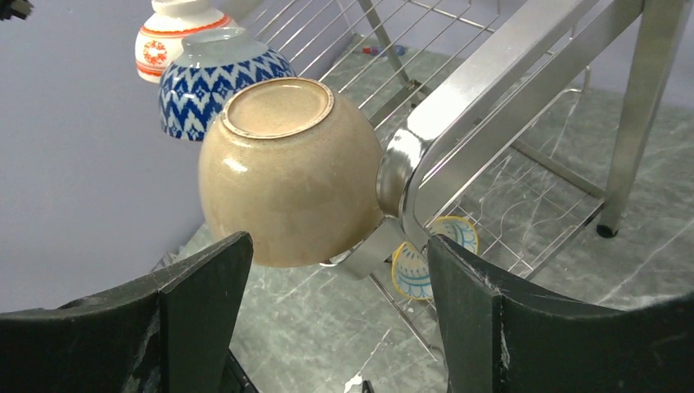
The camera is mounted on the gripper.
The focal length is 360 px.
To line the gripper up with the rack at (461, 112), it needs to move 5.2 cm to the right.
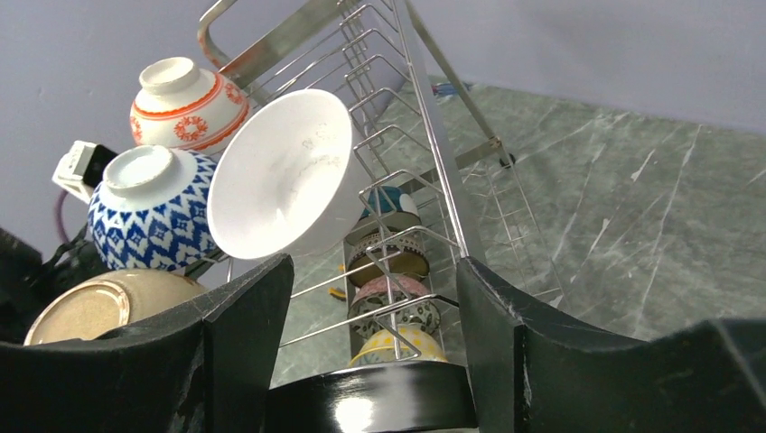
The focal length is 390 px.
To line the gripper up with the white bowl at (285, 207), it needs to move 6.1 cm to the left.
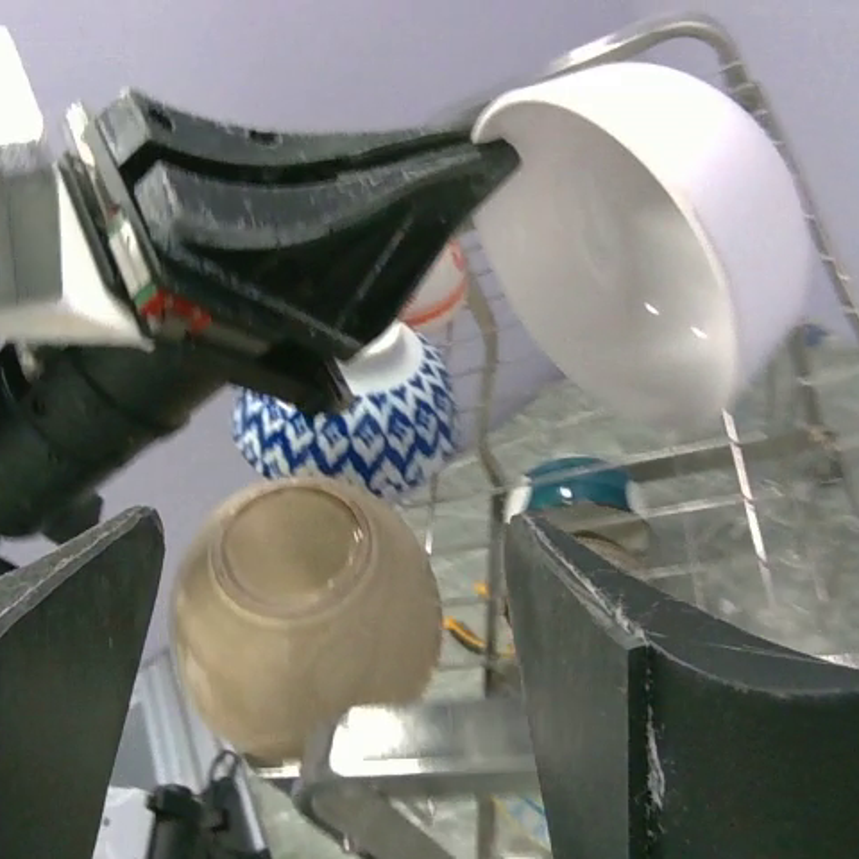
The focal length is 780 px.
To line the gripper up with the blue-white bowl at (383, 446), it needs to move 1.4 cm to the right.
